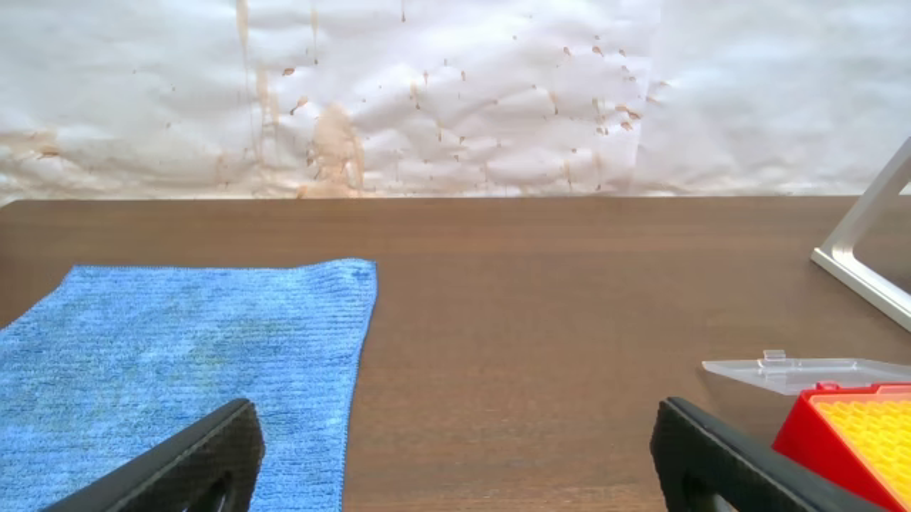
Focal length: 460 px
Along the gripper's pointing direction, would the cloth at (172, 356) lie beyond a 270 mm advance?
No.

Is the separation between the tip box at (856, 427) and the tool tip below 200 mm?
No.

Where does the cloth at (172, 356) sit, left or right, with respect to the gripper? Tell me briefly.
To bring the tool in line with the cloth at (172, 356), nudge it left.

